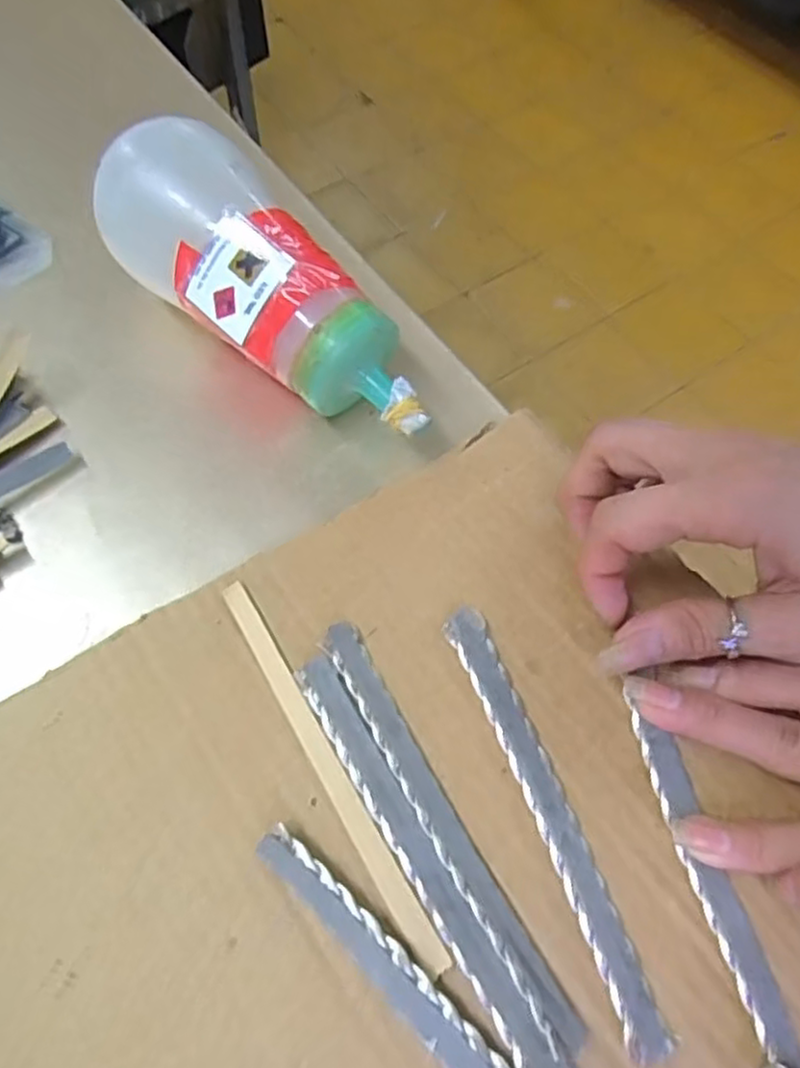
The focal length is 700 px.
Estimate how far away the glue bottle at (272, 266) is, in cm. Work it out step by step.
Opposite edges: (131, 127), (409, 436)
Real span ≈ 16.3 cm
Span in pixels = √((409 − 131)² + (436 − 127)²) = 416 px
Depth = focal length × real span ÷ span in pixels = 700 × 16.3 ÷ 416 = 27.4 cm
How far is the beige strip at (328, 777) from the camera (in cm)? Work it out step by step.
Opposite edges: (228, 587), (443, 977)
Real span ≈ 14.0 cm
Span in pixels = √((443 − 228)² + (977 − 587)²) = 445 px
Depth = focal length × real span ÷ span in pixels = 700 × 14.0 ÷ 445 = 22.0 cm
